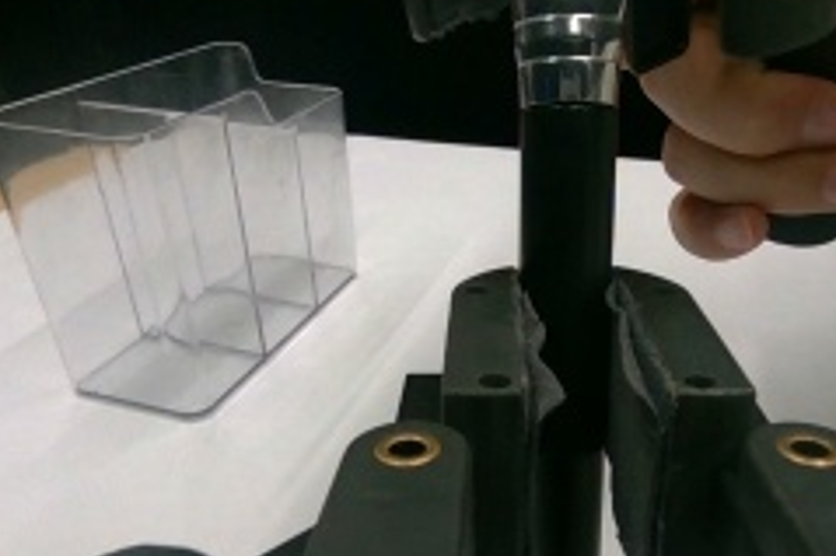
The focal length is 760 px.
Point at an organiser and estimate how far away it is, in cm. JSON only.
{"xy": [183, 225], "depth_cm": 24.3}
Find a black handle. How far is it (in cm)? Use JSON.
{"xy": [564, 298], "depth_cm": 9.6}
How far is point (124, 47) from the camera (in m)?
1.090
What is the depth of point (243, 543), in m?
0.224
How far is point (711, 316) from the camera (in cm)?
34.4
